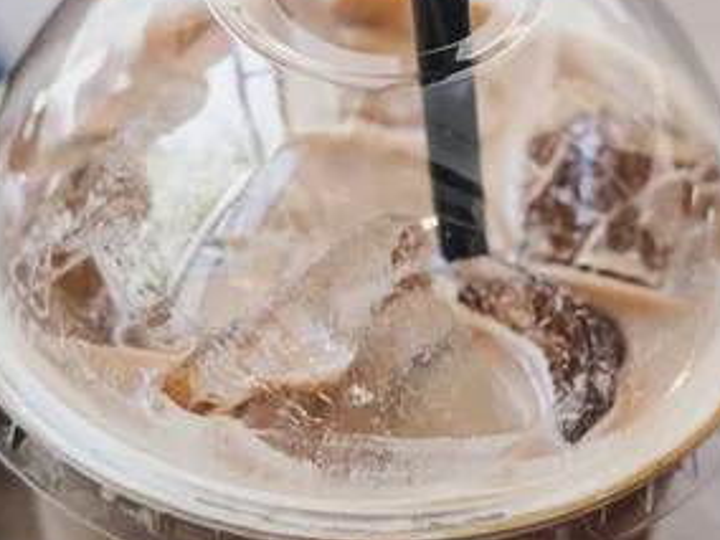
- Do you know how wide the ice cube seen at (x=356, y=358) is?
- about 3 centimetres
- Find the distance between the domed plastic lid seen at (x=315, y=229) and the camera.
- about 34 centimetres
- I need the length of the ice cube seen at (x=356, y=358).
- about 4 centimetres
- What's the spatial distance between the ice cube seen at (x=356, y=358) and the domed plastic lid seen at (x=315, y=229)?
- about 2 centimetres
